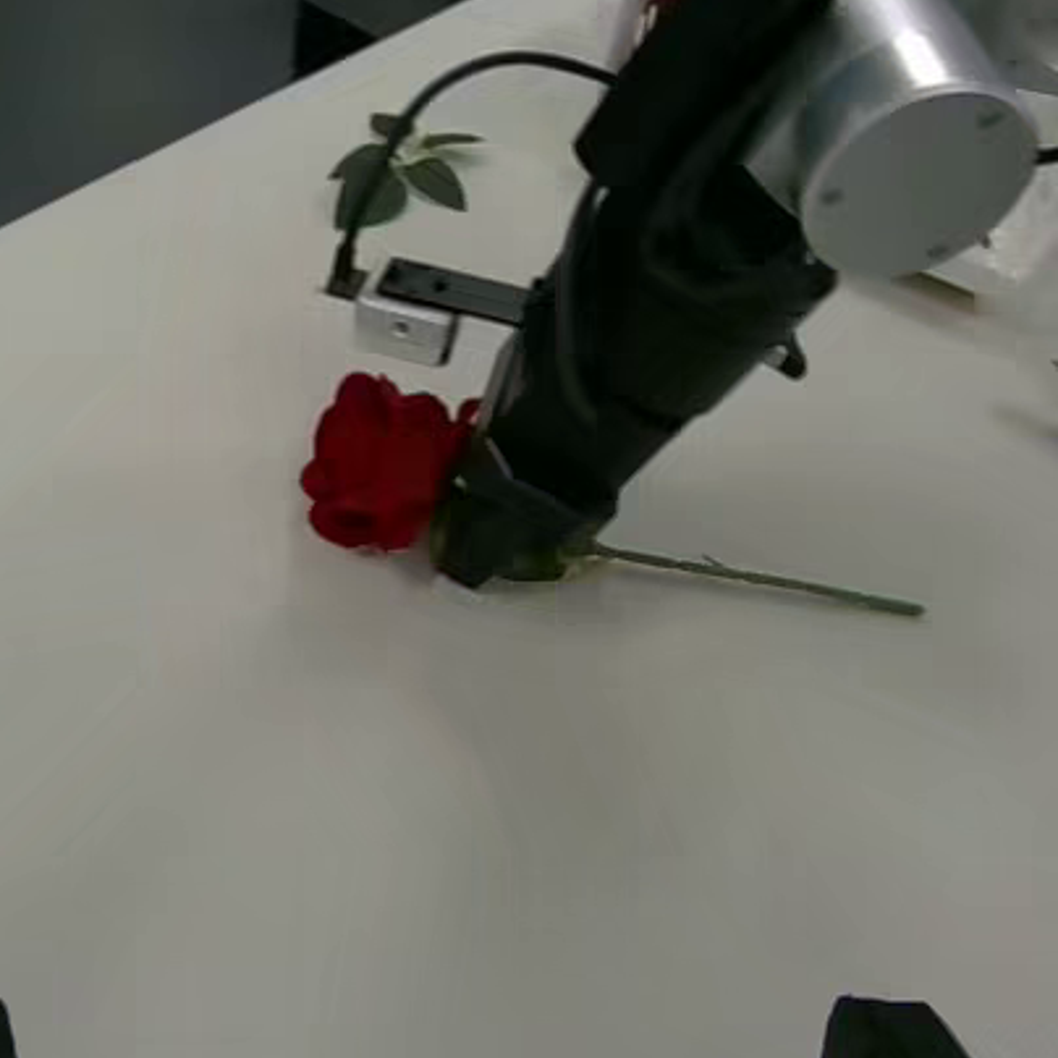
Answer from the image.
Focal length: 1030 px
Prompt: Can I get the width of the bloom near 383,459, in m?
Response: 0.07 m.

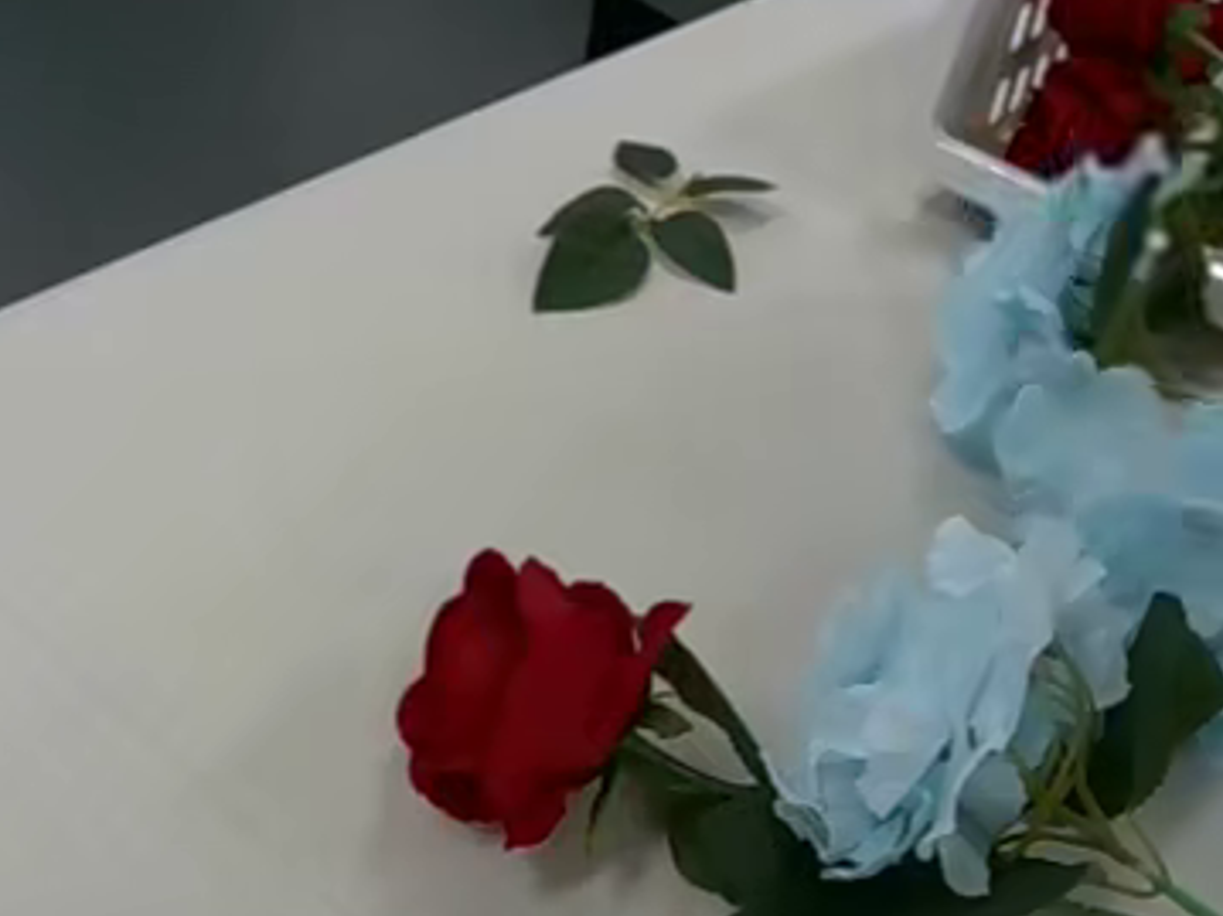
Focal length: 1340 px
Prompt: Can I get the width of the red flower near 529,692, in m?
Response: 0.06 m.

